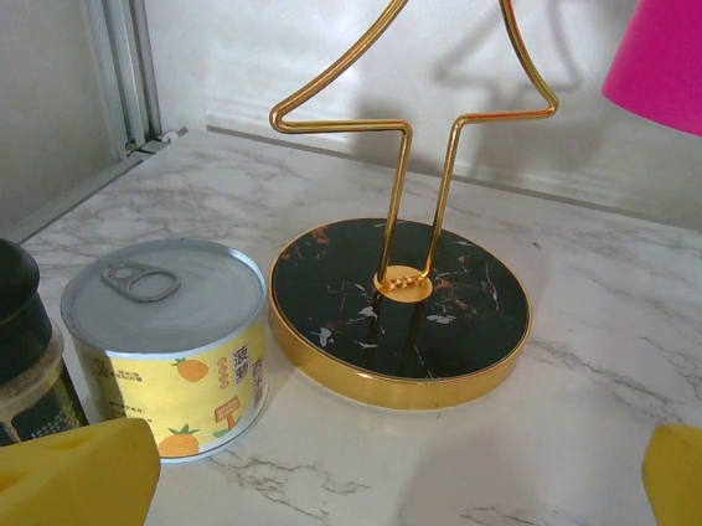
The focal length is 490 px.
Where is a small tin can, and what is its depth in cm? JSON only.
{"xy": [169, 341], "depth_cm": 17.4}
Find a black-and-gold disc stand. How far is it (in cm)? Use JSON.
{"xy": [401, 312], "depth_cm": 26.8}
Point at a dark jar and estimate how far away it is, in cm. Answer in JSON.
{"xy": [24, 329], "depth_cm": 12.9}
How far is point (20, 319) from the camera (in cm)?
12.6
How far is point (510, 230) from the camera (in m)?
0.402
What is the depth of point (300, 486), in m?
0.202
